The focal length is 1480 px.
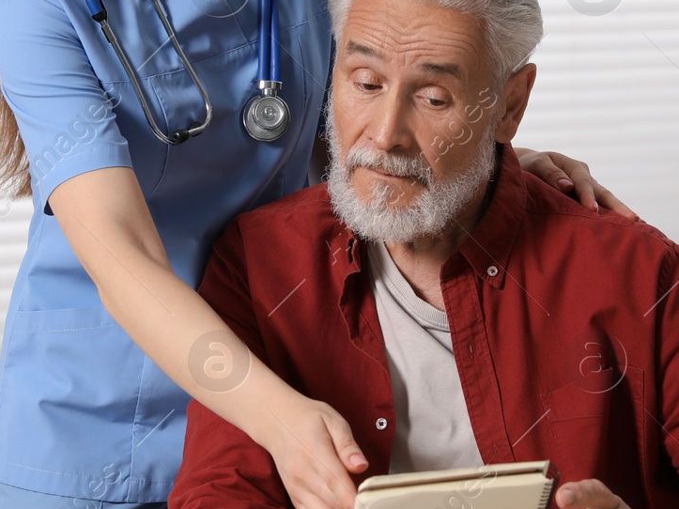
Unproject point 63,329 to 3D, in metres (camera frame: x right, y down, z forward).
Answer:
(-0.34, 0.09, 1.88)

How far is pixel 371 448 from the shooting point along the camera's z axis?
1705 mm

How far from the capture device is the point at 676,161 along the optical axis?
17.3 feet

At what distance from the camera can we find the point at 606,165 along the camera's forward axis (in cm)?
513

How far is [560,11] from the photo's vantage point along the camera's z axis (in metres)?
4.99

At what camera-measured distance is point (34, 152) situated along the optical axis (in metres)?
1.71

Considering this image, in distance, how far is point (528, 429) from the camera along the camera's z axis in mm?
1688

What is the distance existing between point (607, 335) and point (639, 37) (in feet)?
12.0

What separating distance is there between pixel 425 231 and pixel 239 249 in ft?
0.79

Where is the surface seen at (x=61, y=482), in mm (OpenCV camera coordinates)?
(-340, 278, 1849)

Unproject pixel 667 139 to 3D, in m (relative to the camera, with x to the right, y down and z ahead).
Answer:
(1.18, -0.41, 5.26)

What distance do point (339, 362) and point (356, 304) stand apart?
3.2 inches

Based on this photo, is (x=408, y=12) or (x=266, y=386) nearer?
(x=266, y=386)

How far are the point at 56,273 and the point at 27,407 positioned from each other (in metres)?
0.17

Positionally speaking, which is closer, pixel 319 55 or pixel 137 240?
pixel 137 240

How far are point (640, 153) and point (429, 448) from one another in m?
3.65

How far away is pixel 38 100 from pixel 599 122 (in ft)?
11.9

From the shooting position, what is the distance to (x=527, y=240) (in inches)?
70.7

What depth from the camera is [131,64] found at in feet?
5.84

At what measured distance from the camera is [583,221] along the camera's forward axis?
1.81 meters

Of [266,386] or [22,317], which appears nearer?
[266,386]
